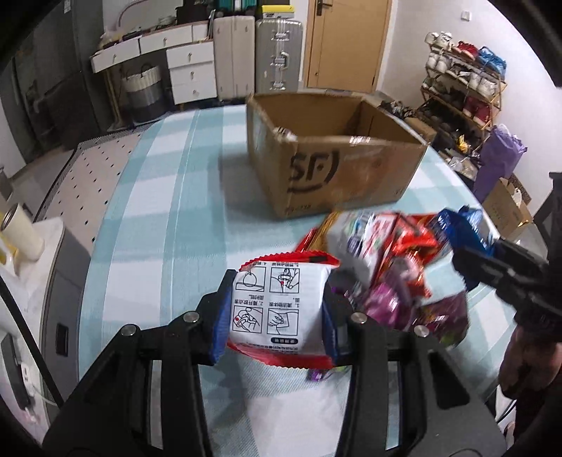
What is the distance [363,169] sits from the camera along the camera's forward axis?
218 millimetres

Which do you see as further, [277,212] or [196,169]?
[196,169]

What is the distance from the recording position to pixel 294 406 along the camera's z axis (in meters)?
0.134

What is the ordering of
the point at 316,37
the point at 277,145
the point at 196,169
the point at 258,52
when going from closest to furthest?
the point at 277,145 < the point at 196,169 < the point at 258,52 < the point at 316,37

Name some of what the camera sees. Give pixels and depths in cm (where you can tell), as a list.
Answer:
- checked table [176, 218]: 25.7 cm
- open SF cardboard box [327, 165]: 20.4 cm
- shoe rack [464, 81]

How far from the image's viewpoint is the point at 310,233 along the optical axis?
23.6 centimetres

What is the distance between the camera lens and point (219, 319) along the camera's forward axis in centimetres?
7.9

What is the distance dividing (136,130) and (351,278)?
1.784 m

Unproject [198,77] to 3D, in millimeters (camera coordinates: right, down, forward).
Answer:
(-570, -1080, 1292)

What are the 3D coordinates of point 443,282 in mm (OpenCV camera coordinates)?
(217, 79, 208)

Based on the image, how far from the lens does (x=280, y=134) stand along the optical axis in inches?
7.37

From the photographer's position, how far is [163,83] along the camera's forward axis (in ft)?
4.369

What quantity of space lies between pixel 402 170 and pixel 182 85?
168.6cm

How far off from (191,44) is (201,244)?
5.259ft

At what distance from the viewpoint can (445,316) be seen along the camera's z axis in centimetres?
13.5

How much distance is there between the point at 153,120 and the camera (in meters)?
1.421

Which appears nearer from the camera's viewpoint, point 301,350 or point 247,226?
point 301,350

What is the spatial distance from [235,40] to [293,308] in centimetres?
169.5
